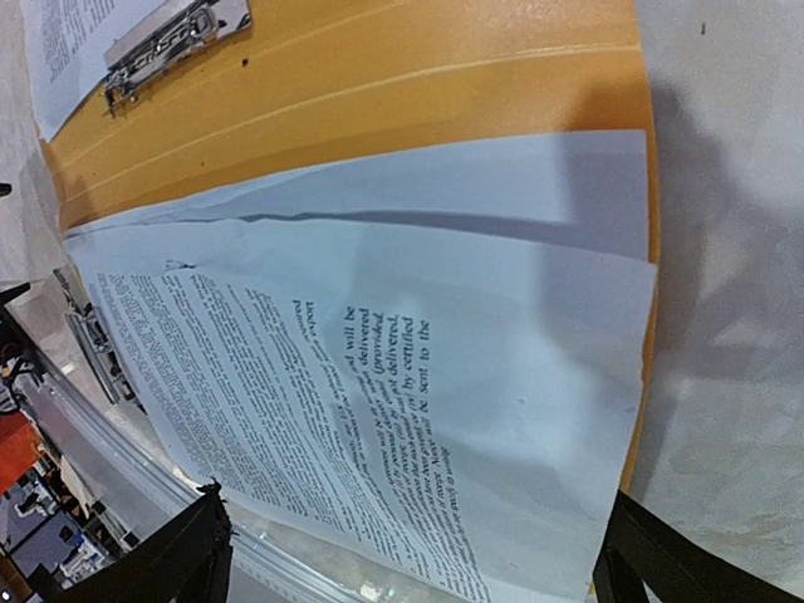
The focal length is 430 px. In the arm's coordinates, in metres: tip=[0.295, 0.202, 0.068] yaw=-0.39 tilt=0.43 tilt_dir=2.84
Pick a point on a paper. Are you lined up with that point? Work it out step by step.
Paper: at (417, 395)
Where the gripper would land: (470, 404)
Gap right in the image ~ -0.018 m
Gap up in the image ~ -0.002 m
Image right, in the arm's axes = (cos(yaw), sin(yaw)) = (cos(-0.39), sin(-0.39)) = (0.925, -0.380)
Image up, in the arm's axes = (-sin(yaw), cos(yaw)) = (0.380, 0.925)
Move = gap right * image right + gap up * image up = -0.018 * (0.925, -0.380) + (-0.002) * (0.380, 0.925) = (-0.017, 0.005) m
New position = tip + move = (0.295, 0.202) + (-0.017, 0.005) = (0.278, 0.207) m
Length of the move = sqrt((-0.017)**2 + 0.005**2) = 0.018 m
Lined up (within 0.02 m)? 0.018 < 0.02, so yes
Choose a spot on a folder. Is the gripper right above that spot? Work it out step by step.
Folder: at (331, 81)
Where the gripper would land: (470, 404)
Gap right in the image ~ -0.046 m
Gap up in the image ~ 0.096 m
Image right, in the arm's axes = (cos(yaw), sin(yaw)) = (cos(-0.39), sin(-0.39)) = (0.925, -0.380)
Image up, in the arm's axes = (-sin(yaw), cos(yaw)) = (0.380, 0.925)
Move = gap right * image right + gap up * image up = -0.046 * (0.925, -0.380) + 0.096 * (0.380, 0.925) = (-0.006, 0.106) m
New position = tip + move = (0.295, 0.202) + (-0.006, 0.106) = (0.289, 0.308) m
Length of the move = sqrt((-0.006)**2 + 0.106**2) = 0.106 m
Lined up (within 0.02 m)? 0.106 >= 0.02, so no
